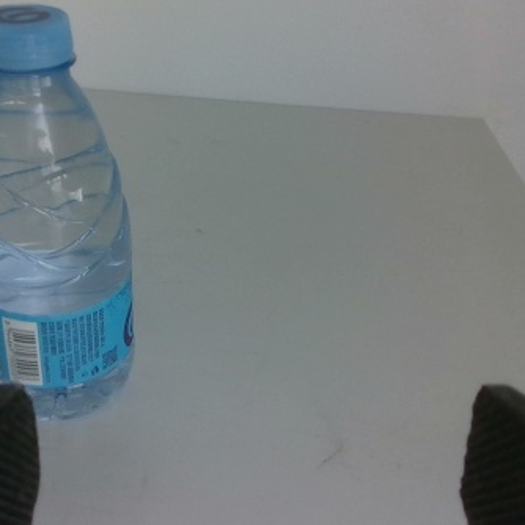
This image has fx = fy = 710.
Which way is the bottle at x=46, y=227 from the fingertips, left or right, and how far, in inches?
2.7in to the left
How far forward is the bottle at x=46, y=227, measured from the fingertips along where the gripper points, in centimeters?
13.8cm
